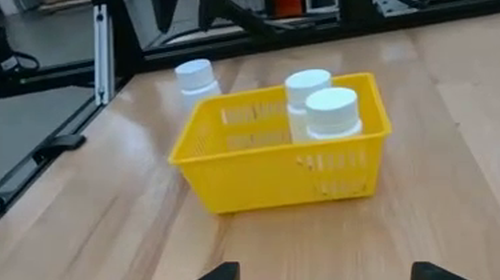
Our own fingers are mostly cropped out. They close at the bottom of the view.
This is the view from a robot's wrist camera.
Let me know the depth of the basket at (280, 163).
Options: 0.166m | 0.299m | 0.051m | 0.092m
0.299m
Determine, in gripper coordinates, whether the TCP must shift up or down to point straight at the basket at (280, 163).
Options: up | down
down
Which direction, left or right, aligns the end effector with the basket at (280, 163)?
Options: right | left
left
